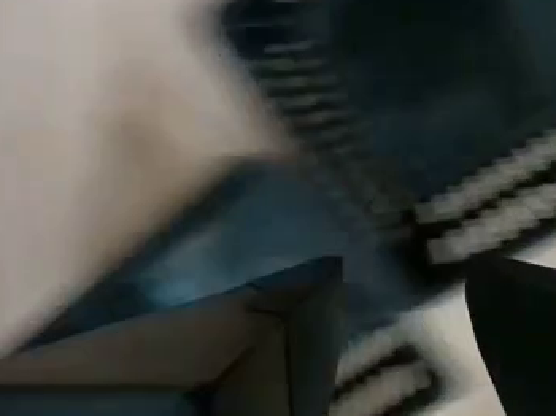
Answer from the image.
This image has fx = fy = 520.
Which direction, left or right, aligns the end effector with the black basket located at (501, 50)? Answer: Right.
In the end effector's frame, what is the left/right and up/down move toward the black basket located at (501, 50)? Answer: Right 4.6 cm and up 4.0 cm.
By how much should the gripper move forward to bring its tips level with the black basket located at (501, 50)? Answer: About 10.7 cm.
